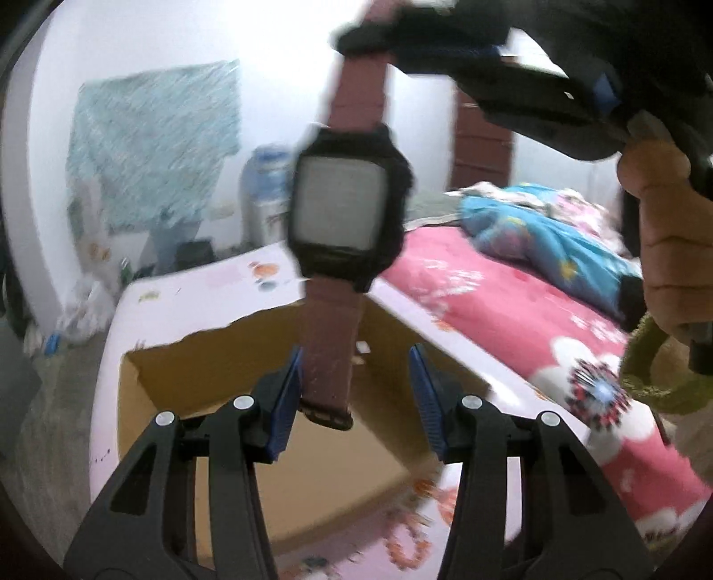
**Question:** What is the depth value of the spot at (412, 160) (millimeters)? Reply in plain English.
**Answer:** 2579 mm.

**Question:** At what distance from the camera does the spot at (309, 344) appear (millimeters)? Reply in plain English.
**Answer:** The camera is 107 mm from the spot at (309, 344).

**Question:** What's the depth to the spot at (391, 273) (millimeters)? Reply in plain English.
**Answer:** About 563 mm.

**Question:** camera to the spot at (200, 307) distance pls
Give it in millimeters. Reply in plain English.
**Answer:** 474 mm from the camera.

**Question:** Please give distance of the spot at (412, 160) from the spot at (200, 307). Give it in millimeters. Reply in plain English.
**Answer:** Straight line: 2627 mm.

**Question:** Quick one: depth of the spot at (149, 155) (millimeters)? Reply in plain English.
**Answer:** Approximately 1269 mm.

